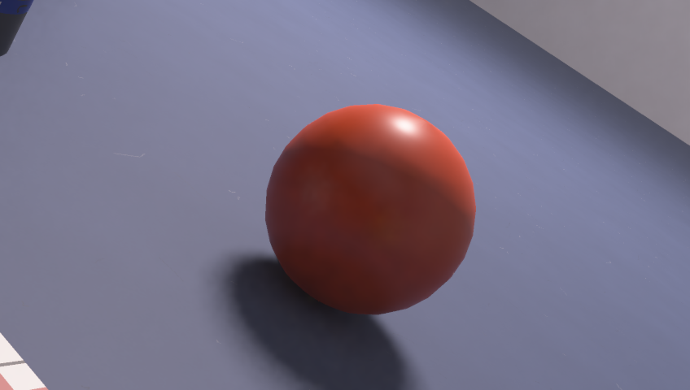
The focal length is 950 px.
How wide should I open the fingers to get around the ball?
54 millimeters
